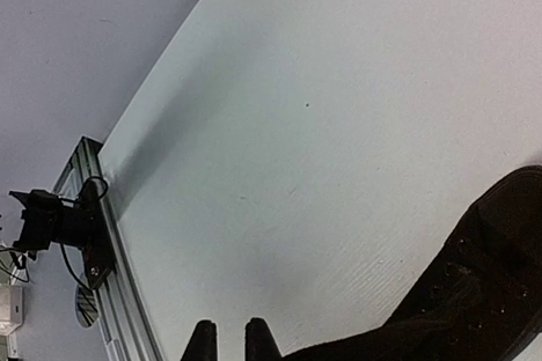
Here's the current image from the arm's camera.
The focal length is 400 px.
shoe position in the image = (484,306)
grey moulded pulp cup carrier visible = N
